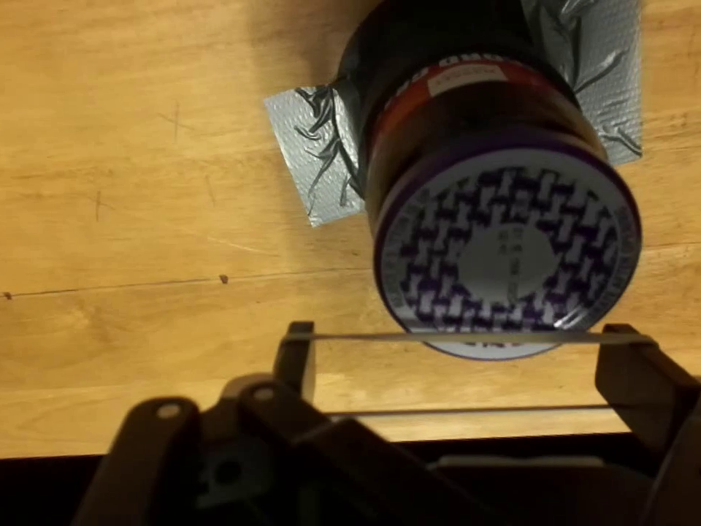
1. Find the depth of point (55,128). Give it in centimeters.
26.4cm
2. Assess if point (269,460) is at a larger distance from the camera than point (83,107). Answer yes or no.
no
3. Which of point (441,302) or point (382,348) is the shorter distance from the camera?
point (441,302)
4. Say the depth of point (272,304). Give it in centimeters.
31.8cm
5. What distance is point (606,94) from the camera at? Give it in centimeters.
24.0cm
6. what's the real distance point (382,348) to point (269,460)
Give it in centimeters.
22.6cm
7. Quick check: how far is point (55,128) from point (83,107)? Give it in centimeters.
2.0cm
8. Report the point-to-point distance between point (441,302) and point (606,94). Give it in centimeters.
15.4cm
